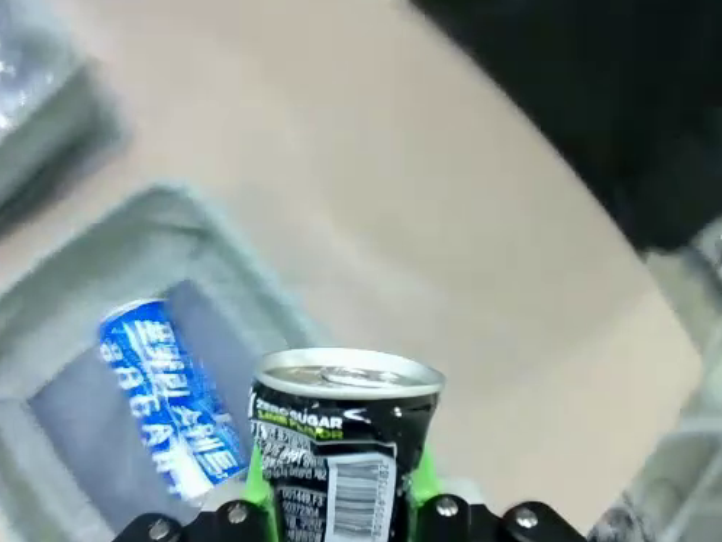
Question: Which is the closer of the two, point (635, 263) or point (319, 283)?
Answer: Point (319, 283)

Question: Looking at this photo, what's the depth of point (210, 380) (millimeters)? A rough figure will do.
Answer: Around 348 millimetres

Question: How far is point (338, 200) from where the picture was taken (millimeters)? A rough figure will do.
Answer: Around 419 millimetres

Question: distance from camera to point (147, 135) (millimeters)? A rough figure will do.
Answer: Around 403 millimetres

Question: Please report how much more distance separates the camera from point (183, 335) than from point (202, 539). In millimeters, please. A rough figure will do.
Answer: Around 260 millimetres

